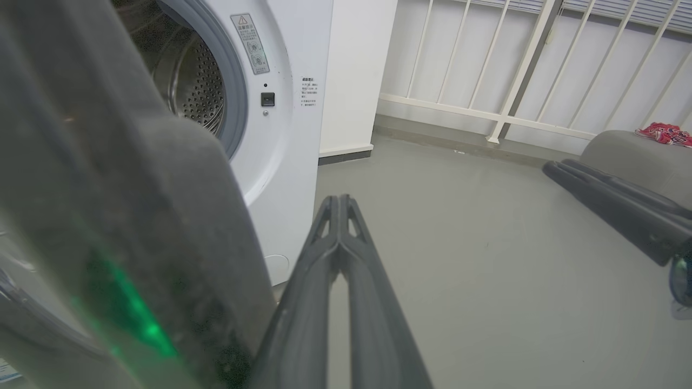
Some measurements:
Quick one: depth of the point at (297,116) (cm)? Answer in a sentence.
The distance from the camera to the point at (297,116) is 45.7 cm.

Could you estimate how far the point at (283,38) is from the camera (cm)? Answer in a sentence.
The z-distance from the camera to the point at (283,38) is 38.2 cm.

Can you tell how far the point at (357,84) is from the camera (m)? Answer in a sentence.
In camera coordinates, the point at (357,84) has a depth of 1.193 m.

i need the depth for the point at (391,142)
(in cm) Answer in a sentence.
Seen from the camera, the point at (391,142) lies at a depth of 168.1 cm.

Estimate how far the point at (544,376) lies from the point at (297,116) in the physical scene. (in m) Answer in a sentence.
Measured in 3D, the distance from the point at (297,116) to the point at (544,376) is 0.781 m.

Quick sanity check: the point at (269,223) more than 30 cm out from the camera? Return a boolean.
true

